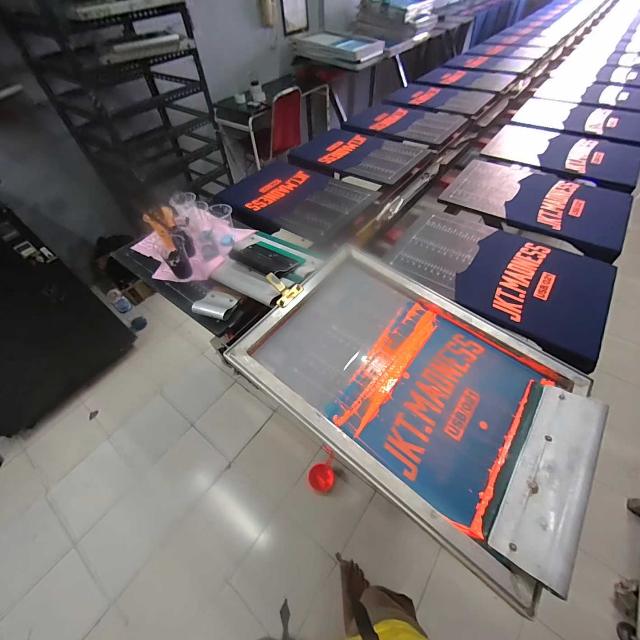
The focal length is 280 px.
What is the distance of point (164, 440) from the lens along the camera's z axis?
1.358m

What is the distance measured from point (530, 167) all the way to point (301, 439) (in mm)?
1529

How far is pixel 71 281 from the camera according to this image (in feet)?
4.264

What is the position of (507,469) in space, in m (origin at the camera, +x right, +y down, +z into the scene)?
(0.342, 0.272, 0.515)

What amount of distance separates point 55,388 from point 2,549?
2.151ft

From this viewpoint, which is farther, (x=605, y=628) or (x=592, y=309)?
(x=605, y=628)

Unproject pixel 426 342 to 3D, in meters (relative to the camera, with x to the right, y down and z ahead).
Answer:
(0.252, 0.053, 0.670)

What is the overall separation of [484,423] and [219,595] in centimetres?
122.0

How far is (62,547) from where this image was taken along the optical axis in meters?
1.115

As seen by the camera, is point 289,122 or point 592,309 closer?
point 592,309

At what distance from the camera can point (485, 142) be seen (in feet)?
4.319

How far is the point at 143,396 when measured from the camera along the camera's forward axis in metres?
1.497

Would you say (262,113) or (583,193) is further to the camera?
(262,113)

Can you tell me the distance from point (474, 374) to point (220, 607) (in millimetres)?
1268

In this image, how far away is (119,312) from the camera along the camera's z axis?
1.626 metres

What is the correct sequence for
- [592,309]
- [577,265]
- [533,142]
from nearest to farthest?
[592,309] → [577,265] → [533,142]

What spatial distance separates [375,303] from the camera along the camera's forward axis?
74.5 centimetres

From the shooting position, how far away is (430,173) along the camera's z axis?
1.173 meters

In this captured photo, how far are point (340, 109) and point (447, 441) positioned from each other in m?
2.668

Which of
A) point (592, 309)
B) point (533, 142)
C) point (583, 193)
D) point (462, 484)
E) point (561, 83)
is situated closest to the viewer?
point (462, 484)

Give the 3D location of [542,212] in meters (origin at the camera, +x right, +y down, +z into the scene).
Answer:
(0.789, -0.380, 1.001)

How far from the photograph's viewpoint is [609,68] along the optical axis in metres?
1.774

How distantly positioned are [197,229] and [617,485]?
1884 mm
